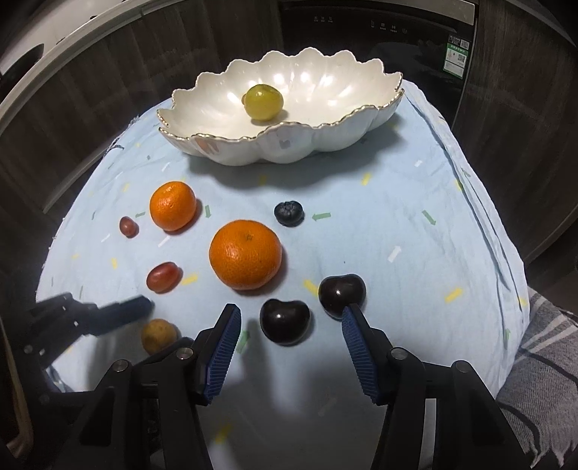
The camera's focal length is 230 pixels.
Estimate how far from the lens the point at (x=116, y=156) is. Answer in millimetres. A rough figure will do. 307 mm.
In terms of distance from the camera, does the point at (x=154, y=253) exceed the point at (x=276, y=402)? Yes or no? Yes.
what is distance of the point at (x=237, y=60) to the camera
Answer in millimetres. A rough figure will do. 293 mm.
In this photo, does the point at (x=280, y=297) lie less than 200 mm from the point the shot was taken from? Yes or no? Yes.
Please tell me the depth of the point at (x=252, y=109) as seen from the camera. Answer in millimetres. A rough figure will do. 251 mm.
